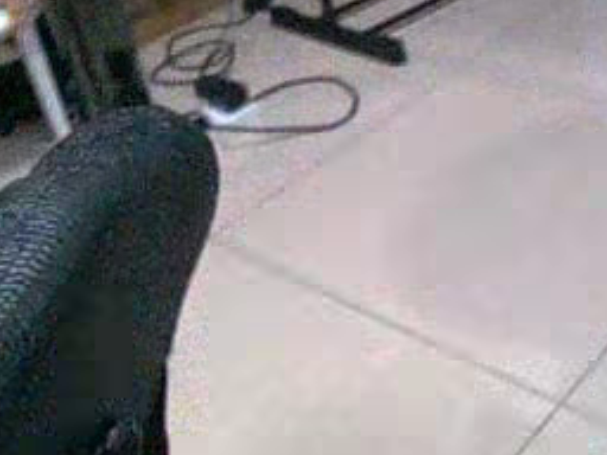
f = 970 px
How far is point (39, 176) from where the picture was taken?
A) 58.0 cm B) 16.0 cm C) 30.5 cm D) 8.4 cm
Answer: D
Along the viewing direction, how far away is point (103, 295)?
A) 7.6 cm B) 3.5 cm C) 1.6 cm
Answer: A
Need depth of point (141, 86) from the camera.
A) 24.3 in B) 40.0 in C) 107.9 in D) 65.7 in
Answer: D
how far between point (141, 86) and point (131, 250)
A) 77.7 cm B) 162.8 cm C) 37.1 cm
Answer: B
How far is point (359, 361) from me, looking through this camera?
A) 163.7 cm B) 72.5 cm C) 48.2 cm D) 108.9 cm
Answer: D
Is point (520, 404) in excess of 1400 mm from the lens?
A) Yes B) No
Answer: B
